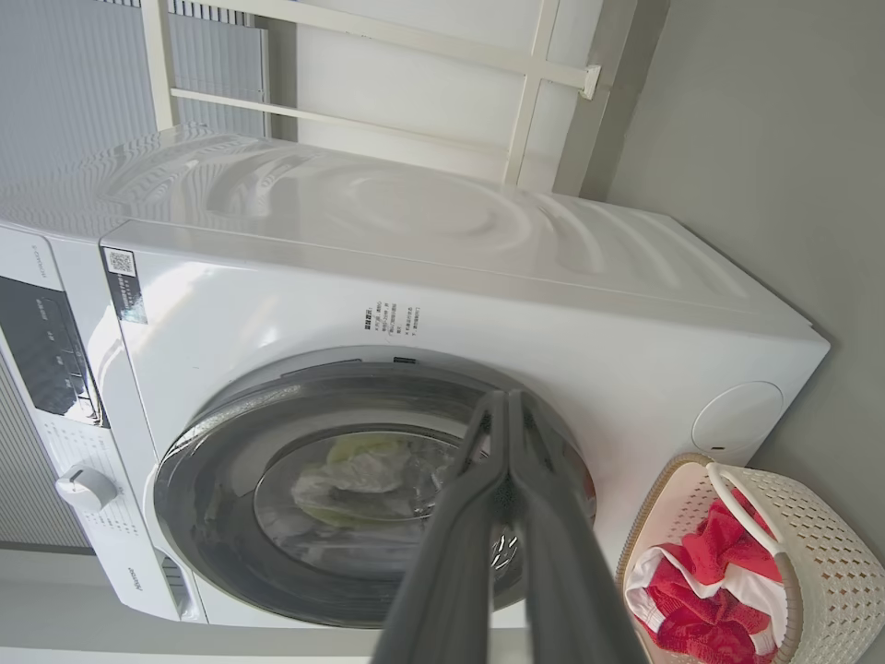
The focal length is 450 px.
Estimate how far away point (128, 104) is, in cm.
90.1
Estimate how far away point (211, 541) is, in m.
0.460
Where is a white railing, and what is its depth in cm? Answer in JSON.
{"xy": [533, 65], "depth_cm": 92.0}
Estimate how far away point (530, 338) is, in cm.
39.4
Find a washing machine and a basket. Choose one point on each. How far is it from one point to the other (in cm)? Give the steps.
Washing machine: at (270, 301), depth ≈ 35.7 cm
Basket: at (831, 573), depth ≈ 35.4 cm
Difference in the image plane ≈ 50.2 cm
Depth difference = 35.7 - 35.4 = 0.3 cm
Straight-line distance = √(difference in the image plane² + depth difference²) = √(50.2² + 0.3²) = 50.2 cm
